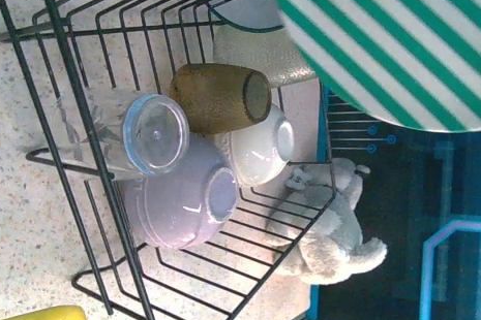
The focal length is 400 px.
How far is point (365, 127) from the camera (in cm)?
81.1
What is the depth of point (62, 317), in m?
0.084
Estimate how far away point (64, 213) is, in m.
0.326
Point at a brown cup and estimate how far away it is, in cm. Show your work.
Pixel: (223, 97)
Edges: (220, 64), (220, 132)
Span in the image = 132 - 64 = 68 px
Physical span: about 6.5 cm
Distance = focal length * physical span / span in the image = 400 * 6.5 / 68 = 38.2 cm
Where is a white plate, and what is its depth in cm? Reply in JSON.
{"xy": [251, 11], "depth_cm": 42.0}
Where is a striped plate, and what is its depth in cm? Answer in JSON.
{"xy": [417, 25], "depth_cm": 26.6}
